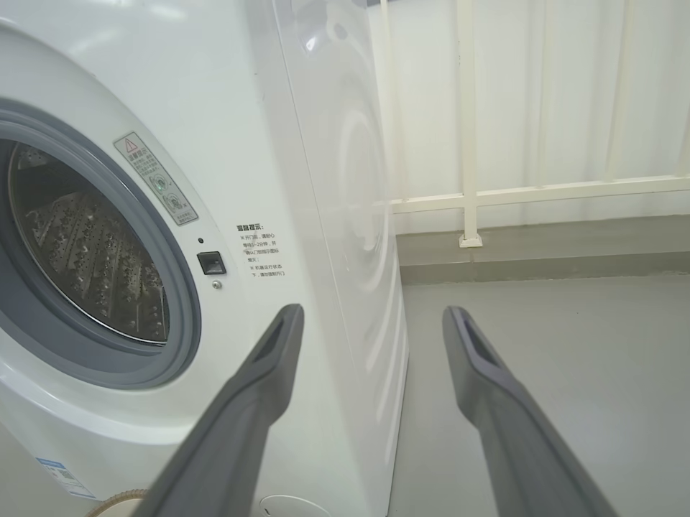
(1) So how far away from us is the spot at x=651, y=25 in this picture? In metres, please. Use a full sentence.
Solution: The range from the camera to the spot at x=651, y=25 is 0.760 m.
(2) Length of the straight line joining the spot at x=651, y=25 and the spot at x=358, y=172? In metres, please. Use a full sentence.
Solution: In the real scene, the spot at x=651, y=25 and the spot at x=358, y=172 are separated by 0.909 m, point to point.
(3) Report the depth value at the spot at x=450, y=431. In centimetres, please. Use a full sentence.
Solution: Along the camera's viewing axis, the spot at x=450, y=431 is 61.7 cm out.
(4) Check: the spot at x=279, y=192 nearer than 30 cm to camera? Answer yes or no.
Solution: yes
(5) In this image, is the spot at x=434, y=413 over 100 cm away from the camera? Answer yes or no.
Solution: no
